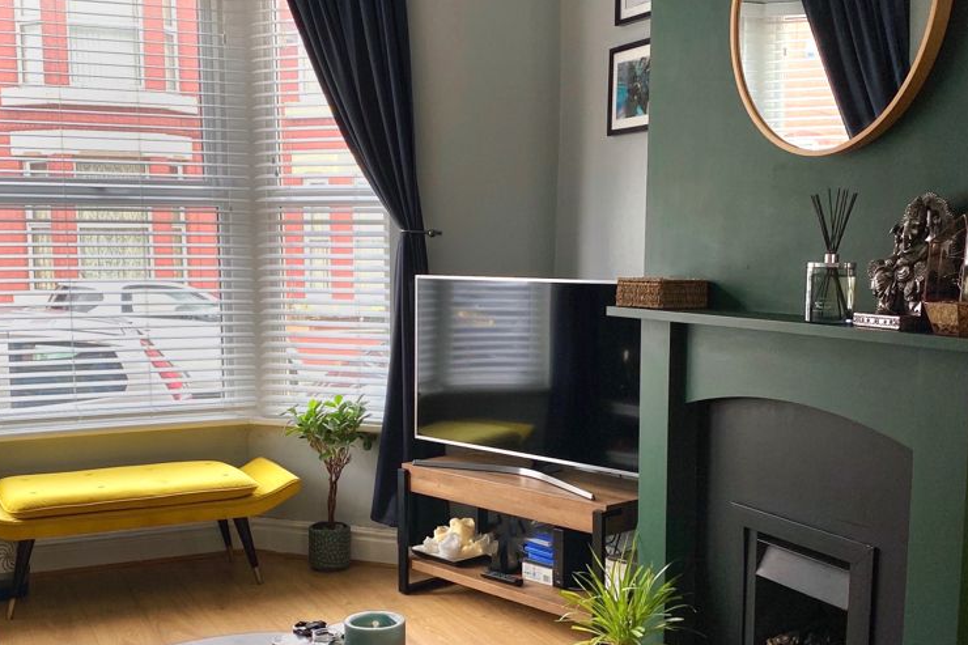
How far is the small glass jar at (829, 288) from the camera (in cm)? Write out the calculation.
Edges: (828, 254), (828, 323)
Real size ≈ 16.0 cm
Apparent size = 323 - 254 = 69 px
Focal length ≈ 1170 px
Distance from the camera = focal length × real size / apparent size = 1170 × 16.0 / 69 = 271.3 cm
